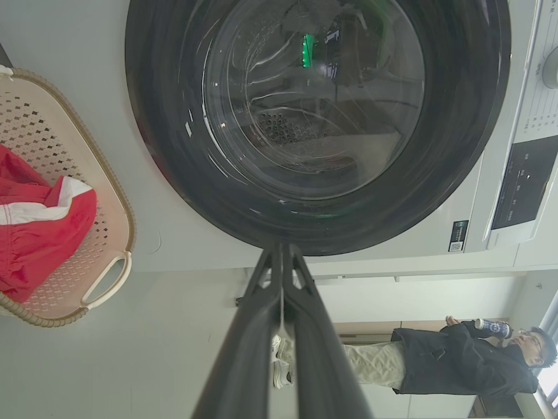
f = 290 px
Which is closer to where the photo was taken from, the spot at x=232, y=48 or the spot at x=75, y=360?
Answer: the spot at x=232, y=48
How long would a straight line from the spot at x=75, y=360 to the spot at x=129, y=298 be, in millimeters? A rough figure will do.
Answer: approx. 164 mm
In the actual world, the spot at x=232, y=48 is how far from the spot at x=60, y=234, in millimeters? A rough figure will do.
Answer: approx. 334 mm
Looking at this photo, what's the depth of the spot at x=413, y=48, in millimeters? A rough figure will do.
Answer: approx. 348 mm
